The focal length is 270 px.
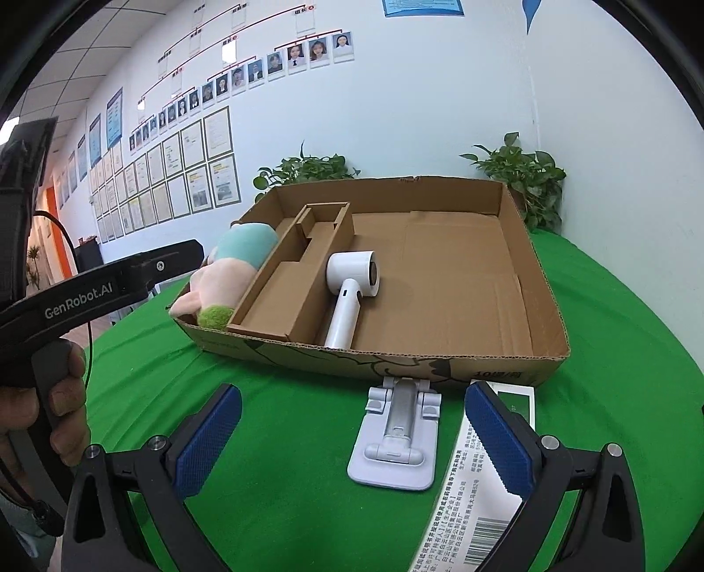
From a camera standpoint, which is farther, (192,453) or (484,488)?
(484,488)

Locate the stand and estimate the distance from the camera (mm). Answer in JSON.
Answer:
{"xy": [396, 436], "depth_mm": 192}

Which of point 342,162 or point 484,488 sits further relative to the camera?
point 342,162

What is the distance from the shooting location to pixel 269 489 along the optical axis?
17.4 cm

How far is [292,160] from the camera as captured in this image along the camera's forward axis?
108.5 centimetres

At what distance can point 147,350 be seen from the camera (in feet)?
1.136

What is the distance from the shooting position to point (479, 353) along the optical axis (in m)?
0.266

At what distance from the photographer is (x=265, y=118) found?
3.643 feet

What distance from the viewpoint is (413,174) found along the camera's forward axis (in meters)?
1.093

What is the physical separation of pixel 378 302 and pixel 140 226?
234.4cm

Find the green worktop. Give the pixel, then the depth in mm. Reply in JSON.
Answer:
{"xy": [273, 440], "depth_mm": 216}

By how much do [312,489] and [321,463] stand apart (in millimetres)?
26

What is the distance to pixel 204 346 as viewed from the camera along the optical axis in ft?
1.055

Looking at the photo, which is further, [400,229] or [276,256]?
[400,229]

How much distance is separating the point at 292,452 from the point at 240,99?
1.637m

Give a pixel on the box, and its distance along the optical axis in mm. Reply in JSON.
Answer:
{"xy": [440, 370], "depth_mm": 222}

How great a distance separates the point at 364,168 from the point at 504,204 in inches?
35.64

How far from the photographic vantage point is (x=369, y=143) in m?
1.073

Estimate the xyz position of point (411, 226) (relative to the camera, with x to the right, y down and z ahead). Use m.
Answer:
(0.099, -0.136, 0.440)

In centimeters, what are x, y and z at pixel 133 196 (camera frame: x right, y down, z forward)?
(-181.0, -91.2, 155.1)

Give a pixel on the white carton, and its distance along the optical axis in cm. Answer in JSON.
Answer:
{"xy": [462, 506], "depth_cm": 12.0}
